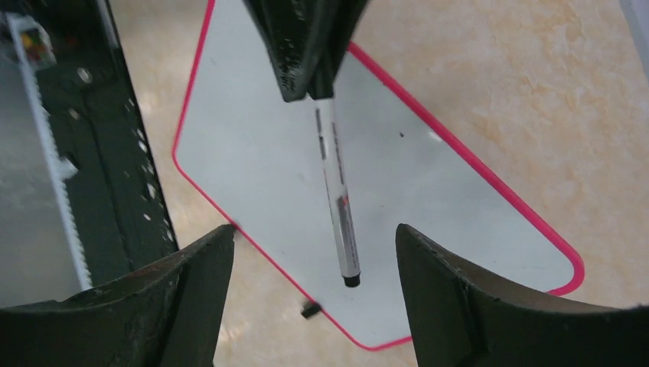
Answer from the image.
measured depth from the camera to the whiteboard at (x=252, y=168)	34.5 centimeters.
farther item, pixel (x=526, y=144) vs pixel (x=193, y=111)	Pixel (x=526, y=144).
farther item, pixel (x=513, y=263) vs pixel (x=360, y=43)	Pixel (x=360, y=43).
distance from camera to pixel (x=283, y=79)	15.1 centimeters.
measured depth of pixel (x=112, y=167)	44.1 centimeters.
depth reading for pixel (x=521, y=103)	46.5 centimeters.
